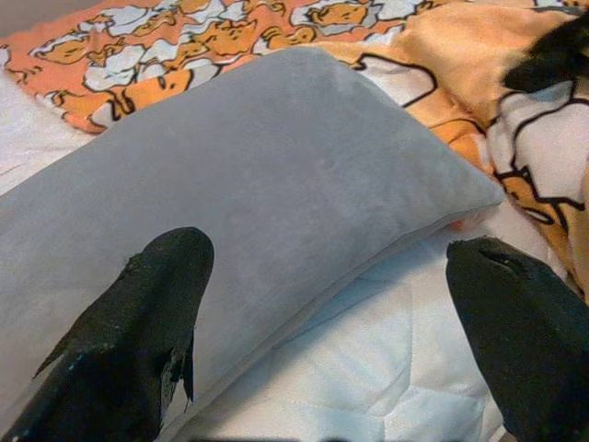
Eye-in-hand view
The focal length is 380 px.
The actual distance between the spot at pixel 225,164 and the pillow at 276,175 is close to 3.3 centimetres.
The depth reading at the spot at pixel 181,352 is 8.3 centimetres.
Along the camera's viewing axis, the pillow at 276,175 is 23.6 centimetres out.
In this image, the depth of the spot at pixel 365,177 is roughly 25.1 centimetres.
